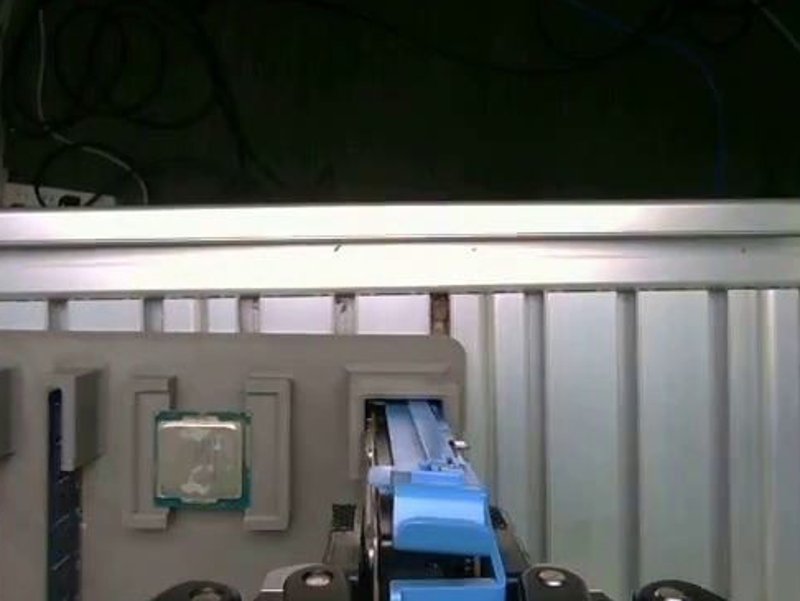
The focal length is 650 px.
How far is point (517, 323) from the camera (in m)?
0.275
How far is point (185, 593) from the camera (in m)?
0.102
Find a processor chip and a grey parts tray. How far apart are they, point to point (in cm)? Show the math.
Processor chip: at (201, 458), depth ≈ 25.1 cm
Grey parts tray: at (311, 374), depth ≈ 26.4 cm
Difference in the image plane ≈ 5.1 cm
Depth difference = 26.4 − 25.1 = 1.3 cm
Total distance = √(difference in the image plane² + depth difference²) = √(5.1² + 1.3²) = 5.3 cm
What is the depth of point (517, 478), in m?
0.275
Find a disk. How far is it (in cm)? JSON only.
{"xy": [427, 529], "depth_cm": 11.8}
